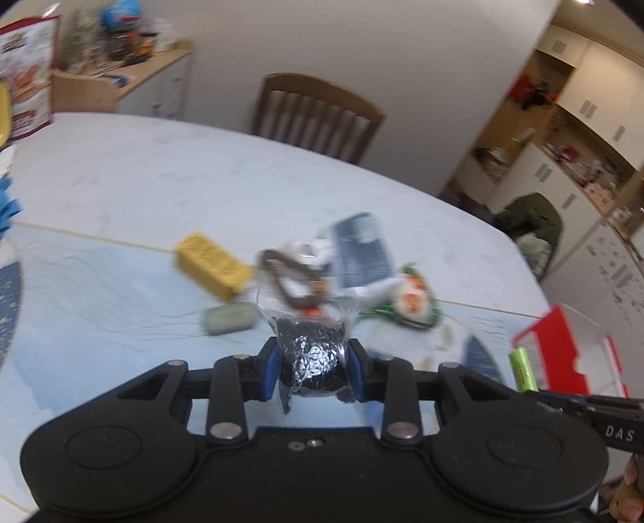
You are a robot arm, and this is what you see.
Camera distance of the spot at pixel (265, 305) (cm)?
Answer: Approx. 28.3 cm
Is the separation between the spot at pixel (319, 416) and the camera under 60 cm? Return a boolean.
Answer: True
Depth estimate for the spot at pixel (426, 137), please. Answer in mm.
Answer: Approx. 1178 mm
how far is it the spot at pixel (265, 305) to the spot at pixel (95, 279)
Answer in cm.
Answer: Approx. 17.8 cm
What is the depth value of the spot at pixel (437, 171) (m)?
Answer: Approx. 1.326 m
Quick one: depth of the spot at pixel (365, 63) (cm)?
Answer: Approx. 91.5 cm
